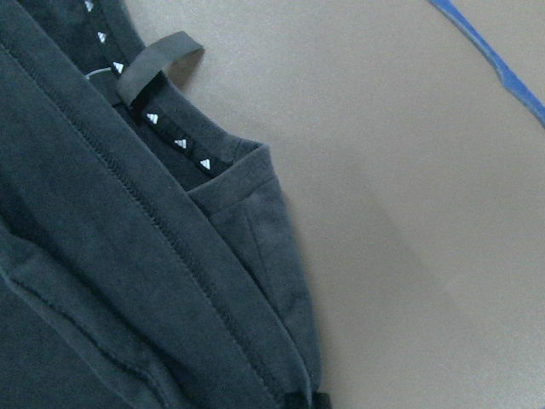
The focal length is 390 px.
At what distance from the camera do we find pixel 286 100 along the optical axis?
8.41 inches

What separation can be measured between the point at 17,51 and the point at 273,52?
0.411 feet

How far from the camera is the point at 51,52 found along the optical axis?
0.610 feet

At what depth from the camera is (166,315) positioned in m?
0.173

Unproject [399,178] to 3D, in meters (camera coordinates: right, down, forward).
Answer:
(0.067, -0.013, 0.208)

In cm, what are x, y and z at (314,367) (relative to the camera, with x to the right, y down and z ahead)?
(1.8, 7.3, 17.5)

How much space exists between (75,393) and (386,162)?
0.189 meters

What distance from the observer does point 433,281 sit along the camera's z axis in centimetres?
20.2

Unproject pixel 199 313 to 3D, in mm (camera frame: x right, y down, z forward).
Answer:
(-32, 47, 170)

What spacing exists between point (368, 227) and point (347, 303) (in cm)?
4.1

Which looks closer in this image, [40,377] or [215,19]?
[40,377]

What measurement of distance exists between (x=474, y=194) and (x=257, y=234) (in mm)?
116

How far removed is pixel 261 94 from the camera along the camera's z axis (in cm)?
21.4

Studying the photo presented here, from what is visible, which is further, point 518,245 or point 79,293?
point 518,245

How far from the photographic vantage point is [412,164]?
20.8cm

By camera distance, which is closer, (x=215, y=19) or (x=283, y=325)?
(x=283, y=325)

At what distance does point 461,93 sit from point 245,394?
0.185 meters

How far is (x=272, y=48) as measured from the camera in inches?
8.53

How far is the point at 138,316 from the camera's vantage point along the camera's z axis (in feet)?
0.579

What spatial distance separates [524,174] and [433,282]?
74 mm

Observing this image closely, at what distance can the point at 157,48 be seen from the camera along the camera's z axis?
21.4cm
